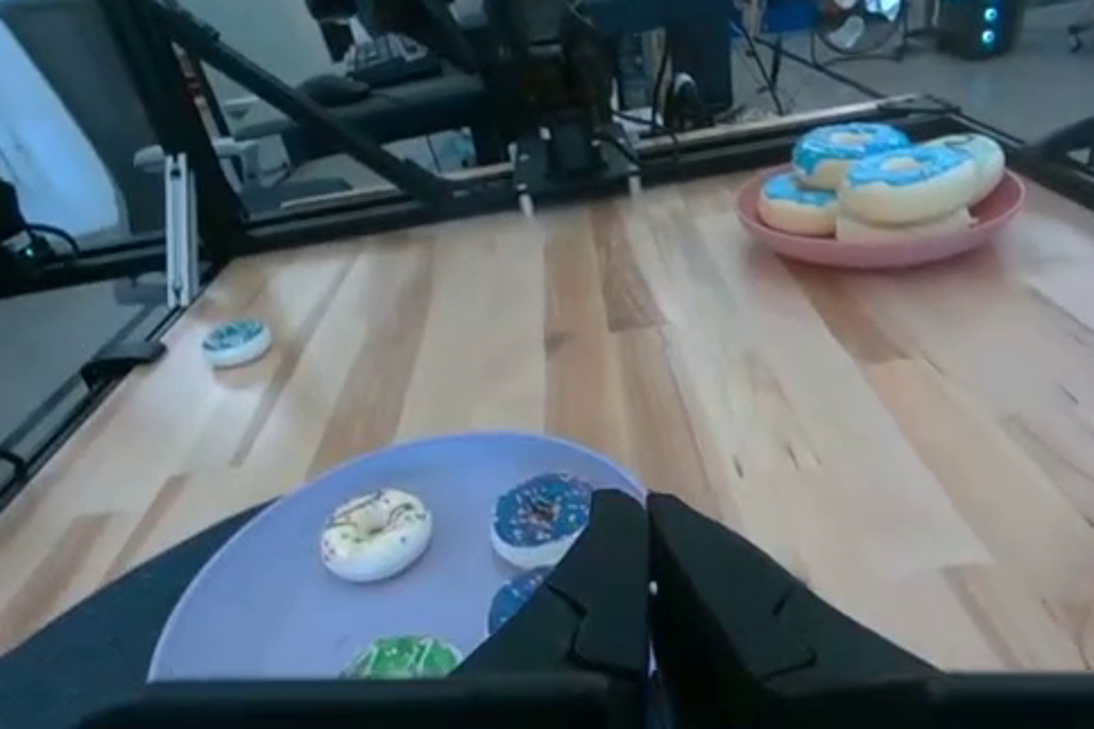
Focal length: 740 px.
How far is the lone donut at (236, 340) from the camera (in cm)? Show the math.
Real size ≈ 4.9 cm
Opposite edges: (202, 351), (270, 334)
Size in pixels = sqrt((270 - 202)^2 + (351 - 334)^2) = 70 px
Distance from the camera = focal length * real size / size in pixels = 740 * 4.9 / 70 = 51.8 cm
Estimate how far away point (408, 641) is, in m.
0.256
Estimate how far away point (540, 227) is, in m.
0.669
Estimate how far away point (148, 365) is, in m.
0.552
